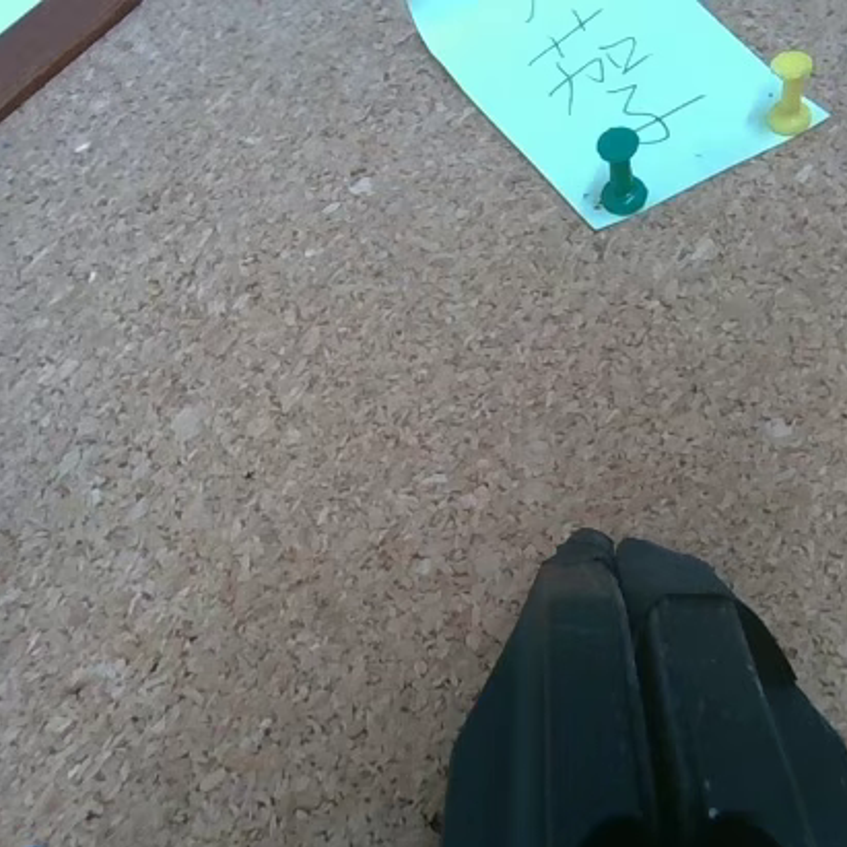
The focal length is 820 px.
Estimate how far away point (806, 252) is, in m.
0.131
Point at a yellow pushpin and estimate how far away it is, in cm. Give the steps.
Position in the image: (794, 66)
Opposite edges: (788, 135), (791, 52)
Size in pixels = sqrt((791 - 788)^2 + (135 - 52)^2) = 83 px
Physical size: about 1.4 cm
Distance from the camera = focal length * physical size / size in pixels = 820 * 1.4 / 83 = 13.8 cm
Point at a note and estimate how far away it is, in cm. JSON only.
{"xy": [555, 71], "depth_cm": 15.6}
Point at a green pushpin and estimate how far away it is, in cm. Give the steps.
Position in the image: (623, 194)
Opposite edges: (620, 128), (624, 214)
Size in pixels = sqrt((624 - 620)^2 + (214 - 128)^2) = 86 px
Physical size: about 1.4 cm
Distance from the camera = focal length * physical size / size in pixels = 820 * 1.4 / 86 = 13.3 cm
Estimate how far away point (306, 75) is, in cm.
16.2
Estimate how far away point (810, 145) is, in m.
0.143
